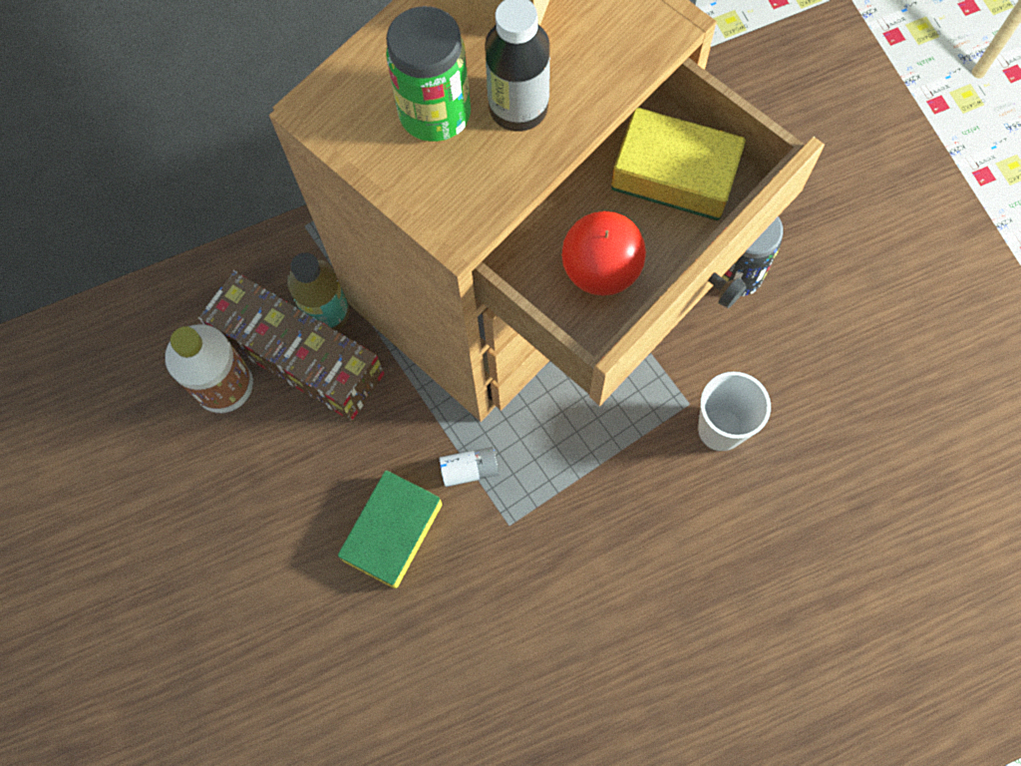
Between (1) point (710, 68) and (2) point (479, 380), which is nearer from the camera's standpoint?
(2) point (479, 380)

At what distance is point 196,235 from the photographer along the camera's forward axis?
1931 mm

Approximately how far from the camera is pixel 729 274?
1239 millimetres

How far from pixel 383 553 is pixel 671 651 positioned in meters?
0.327

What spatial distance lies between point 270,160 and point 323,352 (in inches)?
28.44

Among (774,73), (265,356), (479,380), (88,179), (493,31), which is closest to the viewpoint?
(493,31)

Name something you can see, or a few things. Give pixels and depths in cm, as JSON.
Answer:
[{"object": "bottle", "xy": [517, 67], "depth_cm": 81.3}, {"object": "jar", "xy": [429, 73], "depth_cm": 80.0}]

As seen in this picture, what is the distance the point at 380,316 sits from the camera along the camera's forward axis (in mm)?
1211

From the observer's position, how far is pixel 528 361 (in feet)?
3.864

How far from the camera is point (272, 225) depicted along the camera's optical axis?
1.330 m

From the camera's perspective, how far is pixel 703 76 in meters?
0.944

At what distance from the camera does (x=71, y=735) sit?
3.770ft

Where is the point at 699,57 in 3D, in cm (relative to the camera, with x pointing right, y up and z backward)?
(16.6, 28.6, -95.5)

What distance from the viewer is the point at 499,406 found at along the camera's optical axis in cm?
122.3

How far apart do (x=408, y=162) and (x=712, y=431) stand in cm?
46.2

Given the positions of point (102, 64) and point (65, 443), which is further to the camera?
point (102, 64)

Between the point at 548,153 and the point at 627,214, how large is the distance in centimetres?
12.1

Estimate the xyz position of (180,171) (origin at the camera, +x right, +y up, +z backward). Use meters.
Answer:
(-0.527, 0.339, -1.740)
